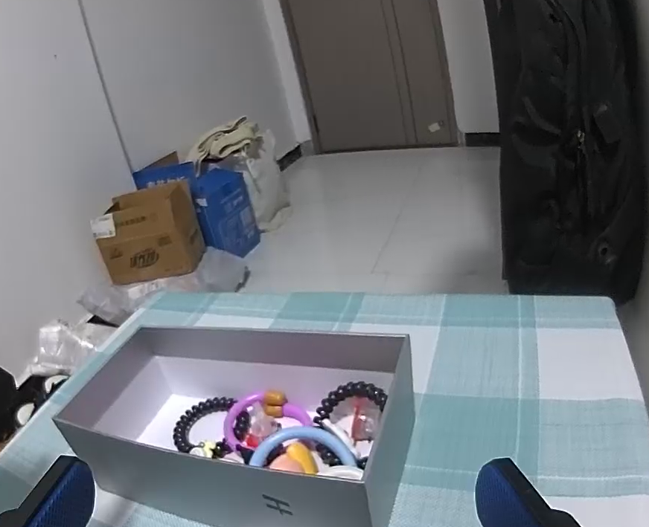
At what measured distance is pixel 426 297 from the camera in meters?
0.379

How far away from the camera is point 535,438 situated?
0.736ft

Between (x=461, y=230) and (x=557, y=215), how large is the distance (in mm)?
1061

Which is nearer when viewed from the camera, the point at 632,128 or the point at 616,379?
the point at 616,379

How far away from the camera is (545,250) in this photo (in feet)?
1.543

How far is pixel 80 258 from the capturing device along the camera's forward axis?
119.5 cm

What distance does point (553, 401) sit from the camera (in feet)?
0.808

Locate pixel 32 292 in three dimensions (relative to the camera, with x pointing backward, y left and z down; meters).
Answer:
(-1.038, 0.769, 0.055)

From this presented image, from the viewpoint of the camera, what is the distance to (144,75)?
1.452 m

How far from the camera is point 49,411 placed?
31.3 centimetres

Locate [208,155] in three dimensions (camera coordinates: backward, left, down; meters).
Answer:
(-1.514, 0.388, -0.377)

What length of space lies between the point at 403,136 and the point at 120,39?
162.4cm

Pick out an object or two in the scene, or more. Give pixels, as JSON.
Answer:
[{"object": "bracelets", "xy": [277, 432]}]

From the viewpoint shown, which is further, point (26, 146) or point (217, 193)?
point (217, 193)

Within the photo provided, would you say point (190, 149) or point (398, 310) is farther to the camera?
point (190, 149)

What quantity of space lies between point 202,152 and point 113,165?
319mm

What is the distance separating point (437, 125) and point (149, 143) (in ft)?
5.111

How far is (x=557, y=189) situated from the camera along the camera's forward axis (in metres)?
0.431
